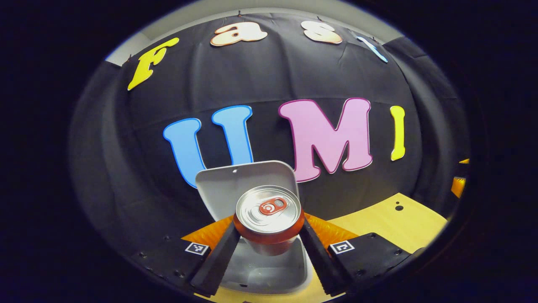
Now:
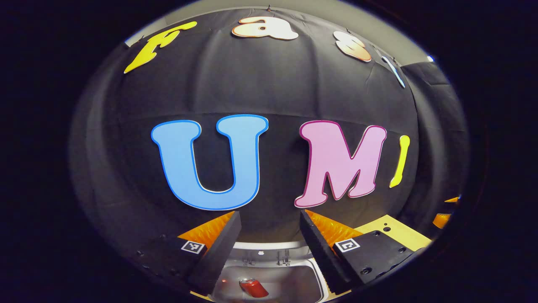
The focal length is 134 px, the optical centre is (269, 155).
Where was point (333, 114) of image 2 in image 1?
[309, 93]
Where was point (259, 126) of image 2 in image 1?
[244, 113]
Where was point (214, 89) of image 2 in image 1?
[206, 91]
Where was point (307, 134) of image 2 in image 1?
[285, 113]
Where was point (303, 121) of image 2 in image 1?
[281, 103]
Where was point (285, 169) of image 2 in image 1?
[274, 146]
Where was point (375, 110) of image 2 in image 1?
[353, 85]
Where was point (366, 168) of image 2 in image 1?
[355, 138]
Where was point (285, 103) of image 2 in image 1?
[263, 92]
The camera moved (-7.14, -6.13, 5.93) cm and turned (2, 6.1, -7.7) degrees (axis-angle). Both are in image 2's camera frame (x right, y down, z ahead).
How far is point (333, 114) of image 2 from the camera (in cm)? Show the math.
In image 1: (309, 93)
Lens distortion: too large to triangulate
Depth by eye ≈ 33.8 cm
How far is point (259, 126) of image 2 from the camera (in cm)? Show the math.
In image 1: (244, 113)
Lens distortion: too large to triangulate
Depth by eye ≈ 32.6 cm
